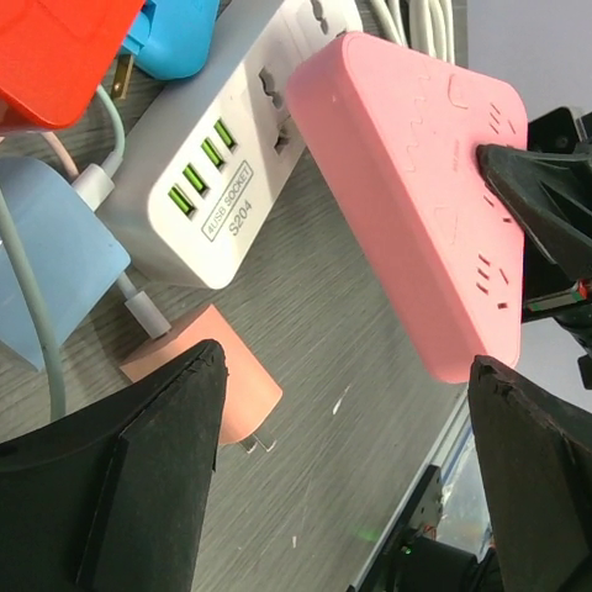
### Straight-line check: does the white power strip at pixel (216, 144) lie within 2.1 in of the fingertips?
Nope

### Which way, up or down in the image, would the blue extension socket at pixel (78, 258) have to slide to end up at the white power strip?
up

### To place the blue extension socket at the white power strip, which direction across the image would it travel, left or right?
right

